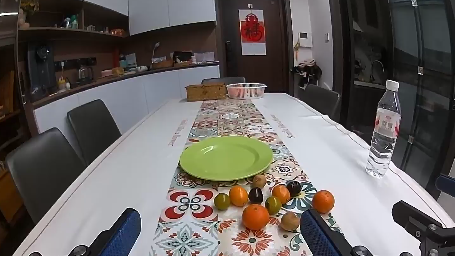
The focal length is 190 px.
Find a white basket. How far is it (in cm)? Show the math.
Pixel: (246, 89)
Edge pixels: (227, 91), (264, 91)
Apparent span = 264 - 227 = 37 px
Actual span ≈ 23.7 cm
Depth = focal length * actual span / apparent span = 190 * 23.7 / 37 = 121.7 cm
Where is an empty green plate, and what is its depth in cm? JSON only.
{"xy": [225, 157], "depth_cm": 47.6}
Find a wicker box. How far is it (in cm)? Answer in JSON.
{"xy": [205, 91], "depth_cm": 118.8}
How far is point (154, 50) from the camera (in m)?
2.096
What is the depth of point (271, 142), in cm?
54.9
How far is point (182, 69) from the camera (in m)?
1.998
